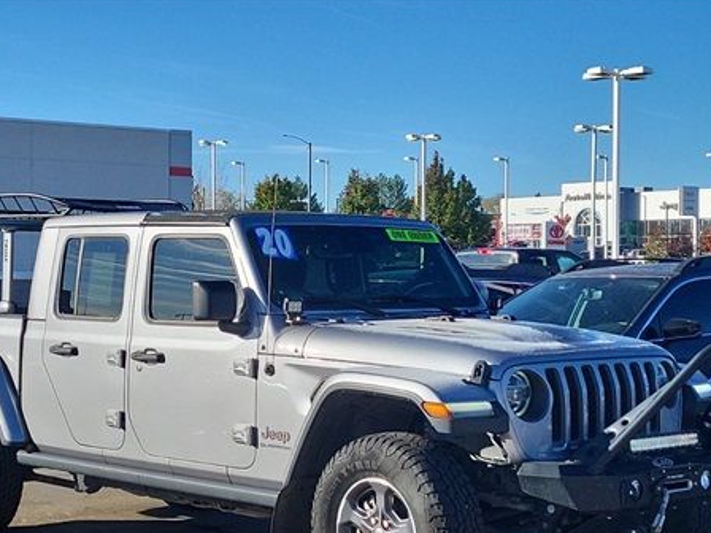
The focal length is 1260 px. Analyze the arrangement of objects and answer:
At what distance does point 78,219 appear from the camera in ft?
25.2

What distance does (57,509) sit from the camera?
8.71 m

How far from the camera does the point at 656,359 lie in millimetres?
6506

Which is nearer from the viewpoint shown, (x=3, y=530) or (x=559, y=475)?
(x=559, y=475)

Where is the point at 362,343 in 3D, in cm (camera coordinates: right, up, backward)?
(3, -37, -608)

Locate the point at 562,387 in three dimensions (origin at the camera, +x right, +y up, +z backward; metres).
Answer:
(0.97, -0.57, -5.89)

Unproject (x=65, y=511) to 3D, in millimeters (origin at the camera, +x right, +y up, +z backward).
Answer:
(-2015, -1706, -8658)

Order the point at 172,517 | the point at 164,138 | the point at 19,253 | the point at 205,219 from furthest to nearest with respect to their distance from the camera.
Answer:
the point at 164,138, the point at 19,253, the point at 172,517, the point at 205,219

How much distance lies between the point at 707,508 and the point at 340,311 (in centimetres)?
220

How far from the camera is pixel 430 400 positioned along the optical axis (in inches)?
218

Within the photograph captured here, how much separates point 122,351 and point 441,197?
3832 centimetres

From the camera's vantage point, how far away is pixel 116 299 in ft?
23.9

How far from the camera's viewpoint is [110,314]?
286 inches

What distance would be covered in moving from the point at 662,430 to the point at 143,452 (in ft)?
9.12

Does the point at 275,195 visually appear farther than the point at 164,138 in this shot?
No

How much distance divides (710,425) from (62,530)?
4111 millimetres

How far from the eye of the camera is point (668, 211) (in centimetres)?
7929

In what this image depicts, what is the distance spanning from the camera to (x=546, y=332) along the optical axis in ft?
21.7

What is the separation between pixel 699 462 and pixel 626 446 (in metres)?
0.54

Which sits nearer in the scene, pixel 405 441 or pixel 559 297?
pixel 405 441

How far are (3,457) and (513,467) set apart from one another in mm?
3459

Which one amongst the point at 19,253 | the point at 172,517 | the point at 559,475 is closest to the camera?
the point at 559,475

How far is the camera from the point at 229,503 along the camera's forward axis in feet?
21.5
